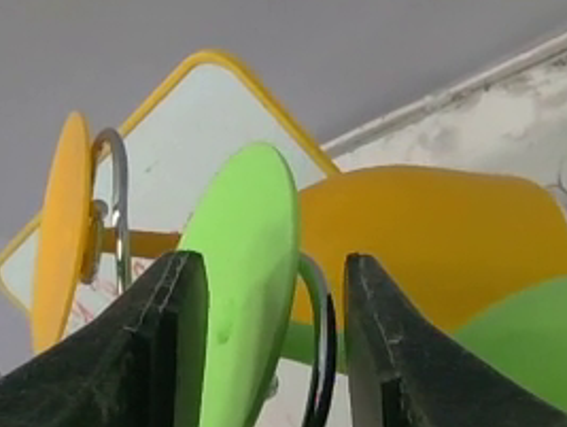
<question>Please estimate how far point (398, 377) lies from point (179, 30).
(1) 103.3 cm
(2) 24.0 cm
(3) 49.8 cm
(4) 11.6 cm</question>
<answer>3</answer>
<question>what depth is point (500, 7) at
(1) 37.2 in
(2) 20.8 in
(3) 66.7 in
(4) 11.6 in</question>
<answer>2</answer>
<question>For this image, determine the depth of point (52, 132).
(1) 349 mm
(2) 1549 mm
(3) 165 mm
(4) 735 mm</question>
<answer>4</answer>
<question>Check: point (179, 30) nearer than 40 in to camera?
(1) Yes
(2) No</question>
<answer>1</answer>
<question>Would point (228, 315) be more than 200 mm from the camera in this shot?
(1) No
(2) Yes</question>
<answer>1</answer>
